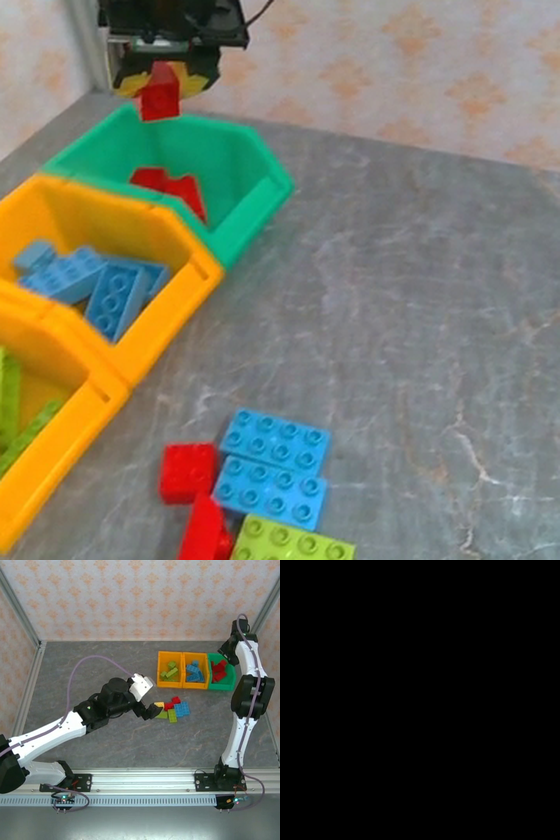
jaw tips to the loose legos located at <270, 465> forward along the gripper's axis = 21 cm
